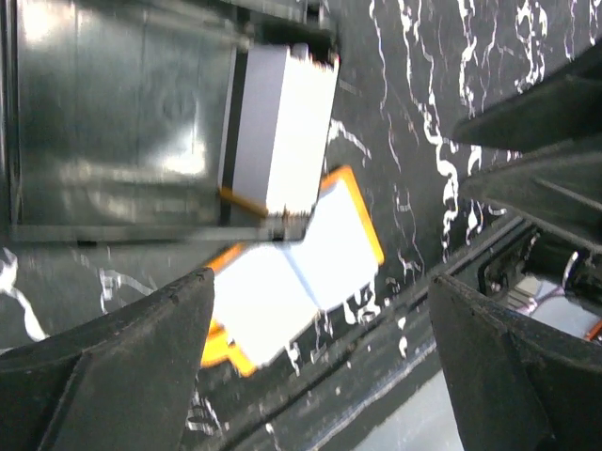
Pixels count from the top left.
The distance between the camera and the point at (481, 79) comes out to fifteen inches.
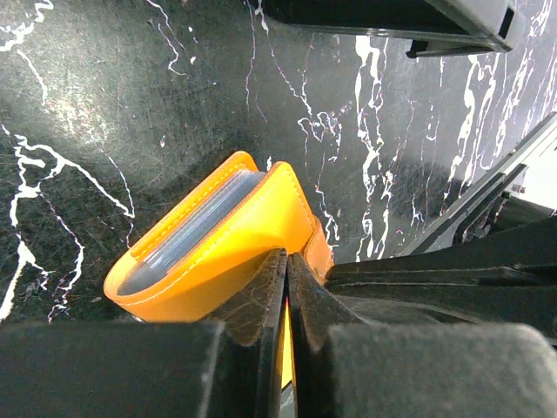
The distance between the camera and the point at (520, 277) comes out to four inches.
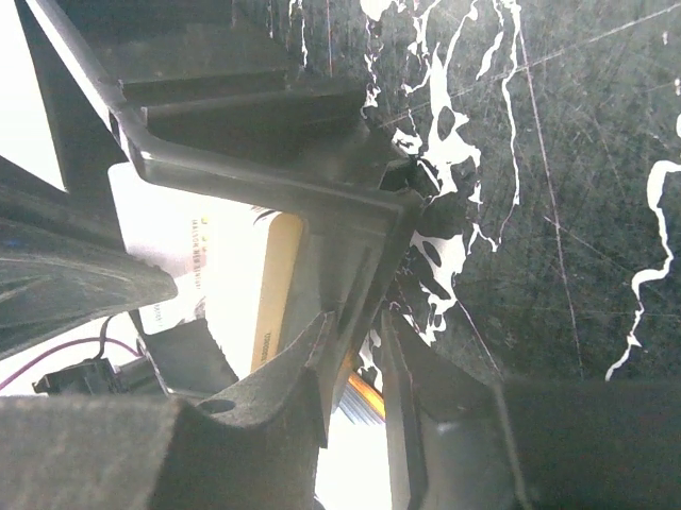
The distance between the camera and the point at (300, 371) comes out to four inches.
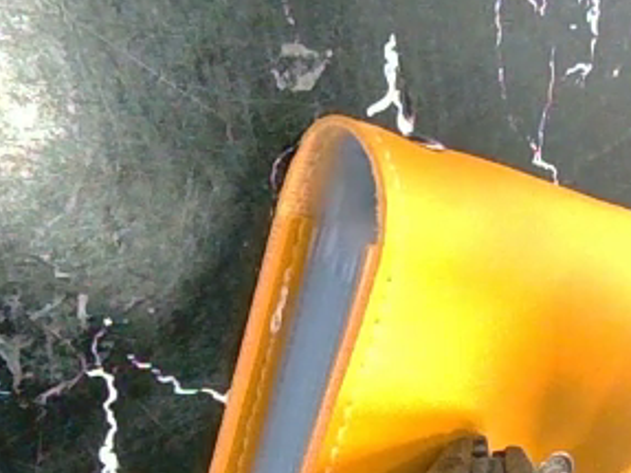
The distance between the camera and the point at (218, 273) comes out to six inches.
